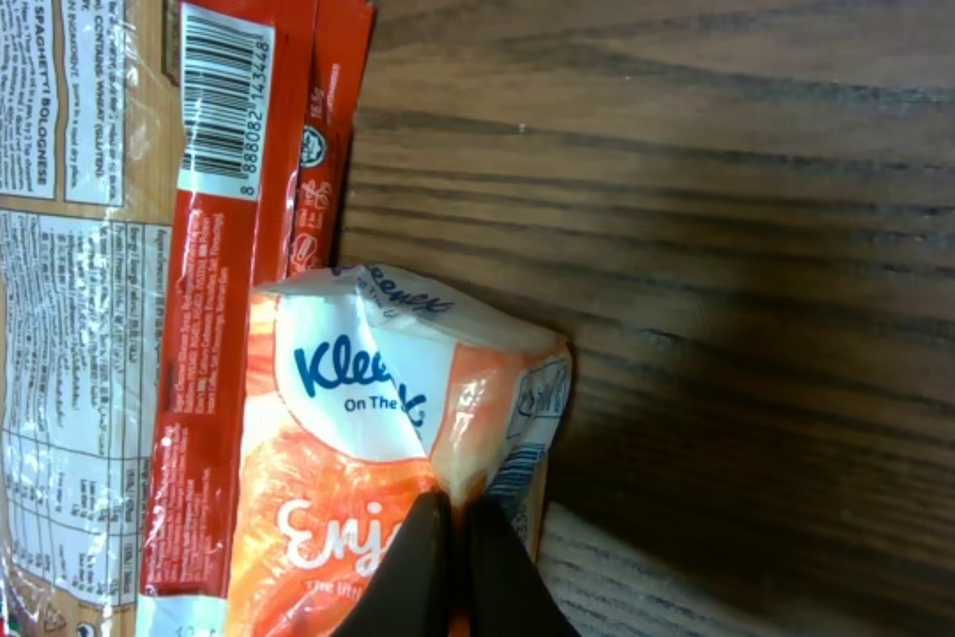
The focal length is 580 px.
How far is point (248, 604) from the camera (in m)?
0.104
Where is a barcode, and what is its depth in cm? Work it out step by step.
Location: (229, 43)
Edges: (182, 100), (267, 102)
Span in the image = √((267 − 182)² + (102 − 100)²) = 85 px
Real span ≈ 1.5 cm
Distance from the camera = focal length × real span ÷ span in the image = 580 × 1.5 ÷ 85 = 10.2 cm
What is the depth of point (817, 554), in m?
0.087
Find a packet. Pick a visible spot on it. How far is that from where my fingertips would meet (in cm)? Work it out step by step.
Where the fingertips would meet: at (464, 527), depth ≈ 9.5 cm
Packet: at (409, 383), depth ≈ 8.7 cm
Ahead = object depth − fingertip depth = 8.7 − 9.5 = -0.8 cm
Right of the fingertips ≈ -0.8 cm
Down from the fingertips ≈ -2.5 cm
Total distance = √(ahead² + right² + down²) = √((-0.8)² + (-0.8)² + (-2.5)²) = 2.7 cm
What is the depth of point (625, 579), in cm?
10.1
